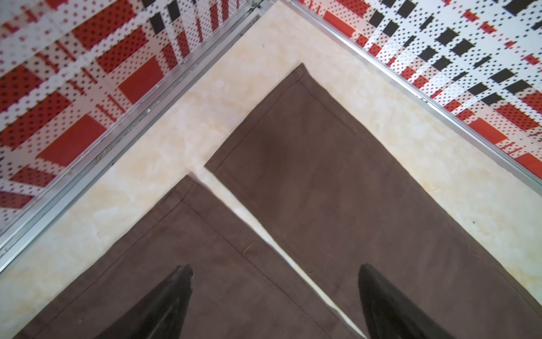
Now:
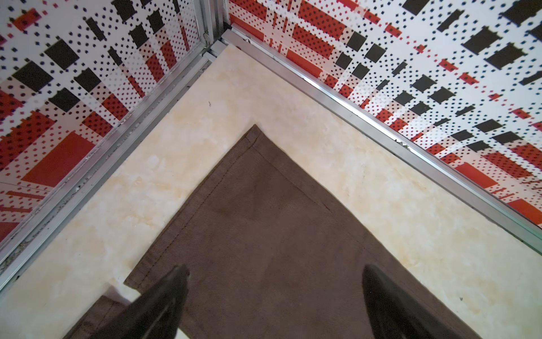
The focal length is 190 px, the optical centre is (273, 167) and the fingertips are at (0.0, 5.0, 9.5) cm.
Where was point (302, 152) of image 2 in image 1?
[339, 92]
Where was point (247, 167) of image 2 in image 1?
[296, 96]
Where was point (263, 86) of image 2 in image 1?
[307, 36]
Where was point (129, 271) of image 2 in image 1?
[204, 162]
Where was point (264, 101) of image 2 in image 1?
[308, 47]
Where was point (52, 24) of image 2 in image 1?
out of view
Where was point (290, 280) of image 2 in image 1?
[332, 185]
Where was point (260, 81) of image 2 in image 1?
[304, 32]
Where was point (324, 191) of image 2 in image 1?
[359, 123]
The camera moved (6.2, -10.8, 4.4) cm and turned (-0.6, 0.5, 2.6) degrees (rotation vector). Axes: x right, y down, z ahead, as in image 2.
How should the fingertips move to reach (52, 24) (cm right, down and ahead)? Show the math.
In image 1: out of view, so can't triangulate
Depth by eye ≈ 16.8 cm
Right of the camera ≈ -19.6 cm
Down from the camera ≈ -11.9 cm
Offset = (right, down, depth) − fingertips = (-19.6, -11.9, 16.8) − (0.0, 5.0, 9.5) = (-19.6, -16.9, 7.3) cm
Is that point where the fingertips would close? no
